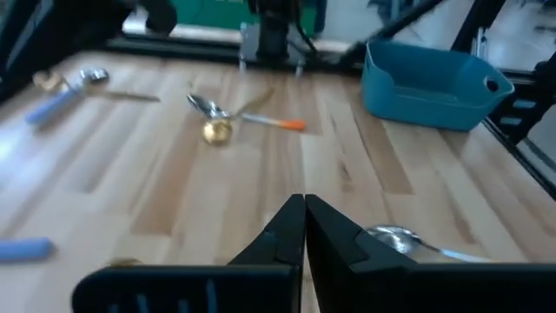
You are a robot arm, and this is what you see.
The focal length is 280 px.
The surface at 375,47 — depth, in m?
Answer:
Depth: 0.480m.
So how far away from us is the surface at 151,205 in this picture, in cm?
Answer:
Maybe 28.6cm.
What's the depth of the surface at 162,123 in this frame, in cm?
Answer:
Around 38.6cm.
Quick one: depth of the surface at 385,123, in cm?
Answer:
Close to 44.3cm.
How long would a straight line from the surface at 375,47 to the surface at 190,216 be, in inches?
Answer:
I'd say 16.0in.
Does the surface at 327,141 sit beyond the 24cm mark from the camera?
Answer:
Yes.
